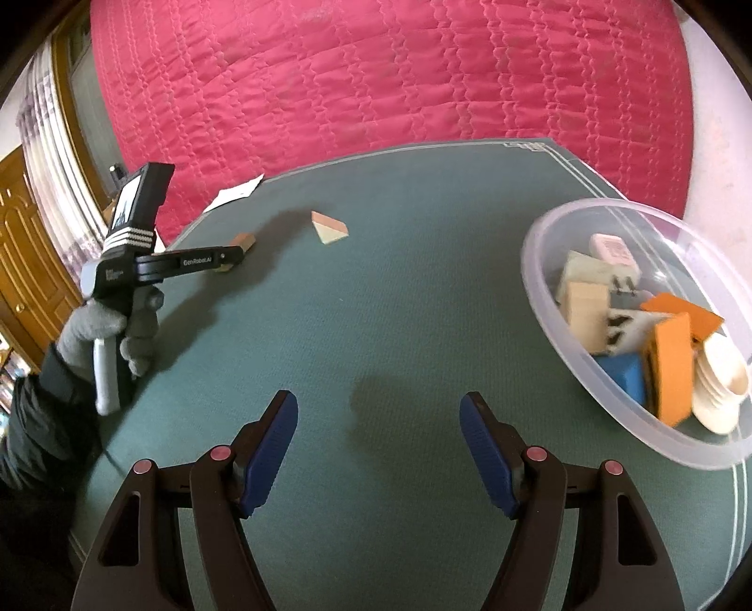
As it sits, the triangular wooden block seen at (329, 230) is 2.5 centimeters tall.
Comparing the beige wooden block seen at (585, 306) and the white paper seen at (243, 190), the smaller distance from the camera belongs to the beige wooden block.
